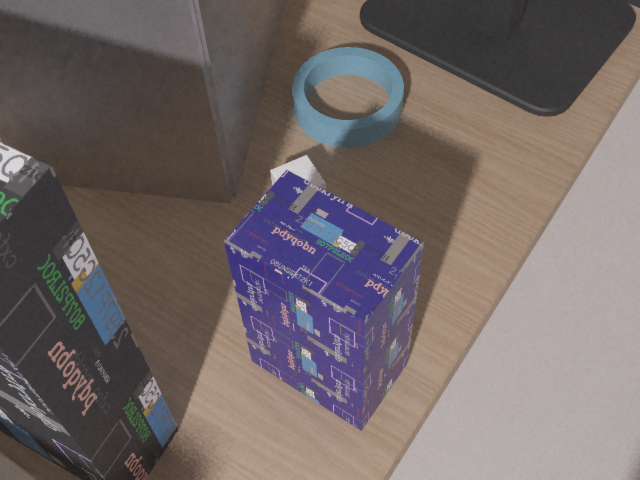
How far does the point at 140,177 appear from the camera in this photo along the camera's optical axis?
66.9cm

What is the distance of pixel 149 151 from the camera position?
2.095 feet

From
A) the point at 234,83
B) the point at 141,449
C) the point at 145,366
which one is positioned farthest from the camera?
the point at 234,83

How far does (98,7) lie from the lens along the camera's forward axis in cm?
52.1

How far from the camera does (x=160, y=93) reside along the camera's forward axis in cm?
58.0

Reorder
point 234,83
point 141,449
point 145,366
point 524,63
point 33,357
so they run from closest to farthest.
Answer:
point 33,357 < point 145,366 < point 141,449 < point 234,83 < point 524,63

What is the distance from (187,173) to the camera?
655mm

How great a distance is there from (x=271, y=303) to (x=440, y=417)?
37.83 inches

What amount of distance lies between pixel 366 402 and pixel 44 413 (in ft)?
0.677

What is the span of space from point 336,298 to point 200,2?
0.211m

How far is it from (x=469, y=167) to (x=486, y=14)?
15.5 cm

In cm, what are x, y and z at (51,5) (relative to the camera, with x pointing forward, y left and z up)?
(52.6, 17.0, 14.8)

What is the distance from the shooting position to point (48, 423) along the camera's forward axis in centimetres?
44.2

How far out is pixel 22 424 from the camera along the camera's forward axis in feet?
1.626

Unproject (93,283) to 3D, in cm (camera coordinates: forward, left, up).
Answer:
(39.5, 10.8, -2.1)

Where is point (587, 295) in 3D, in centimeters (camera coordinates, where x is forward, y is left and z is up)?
(151.0, -48.6, -10.1)

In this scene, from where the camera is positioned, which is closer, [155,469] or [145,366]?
[145,366]

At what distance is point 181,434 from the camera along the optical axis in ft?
1.884

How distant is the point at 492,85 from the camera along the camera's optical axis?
730 mm

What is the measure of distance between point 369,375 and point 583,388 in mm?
1011

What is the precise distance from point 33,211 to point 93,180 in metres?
0.361

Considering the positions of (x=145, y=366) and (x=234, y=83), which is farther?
(x=234, y=83)

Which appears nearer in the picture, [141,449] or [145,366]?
[145,366]
